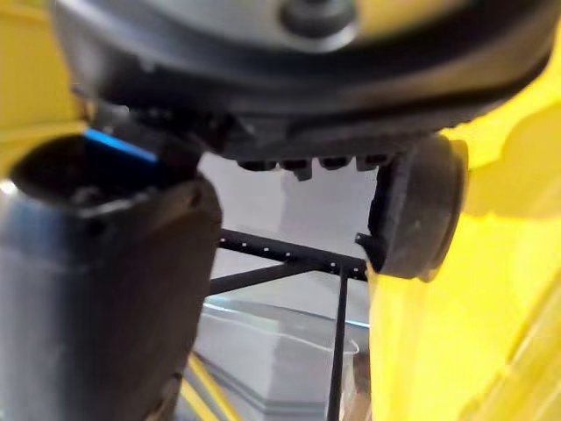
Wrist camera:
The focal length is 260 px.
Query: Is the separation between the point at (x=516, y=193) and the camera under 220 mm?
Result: yep
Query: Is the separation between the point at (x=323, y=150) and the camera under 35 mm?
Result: nope
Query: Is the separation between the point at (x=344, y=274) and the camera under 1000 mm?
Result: yep
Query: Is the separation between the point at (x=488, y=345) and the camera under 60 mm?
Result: nope
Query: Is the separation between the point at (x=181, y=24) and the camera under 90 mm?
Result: yep
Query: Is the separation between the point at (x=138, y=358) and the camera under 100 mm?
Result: yep
